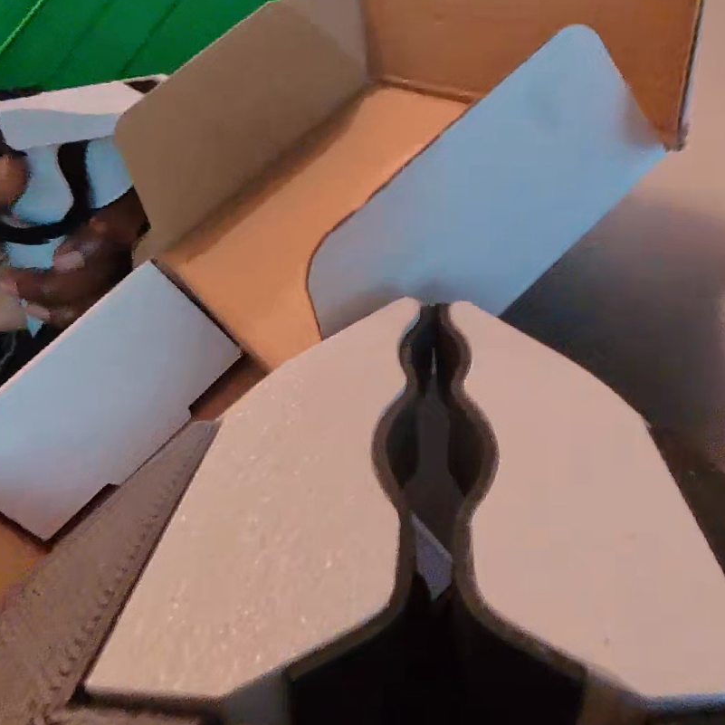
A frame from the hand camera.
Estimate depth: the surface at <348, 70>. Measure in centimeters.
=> 24.9 cm.
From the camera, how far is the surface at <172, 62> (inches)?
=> It's 17.4 in away.
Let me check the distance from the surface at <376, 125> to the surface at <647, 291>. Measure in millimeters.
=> Around 103 mm, point to point.
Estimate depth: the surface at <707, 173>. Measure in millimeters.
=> It's roughly 193 mm from the lens.
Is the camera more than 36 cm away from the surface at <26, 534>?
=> no
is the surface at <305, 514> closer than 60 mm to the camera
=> no
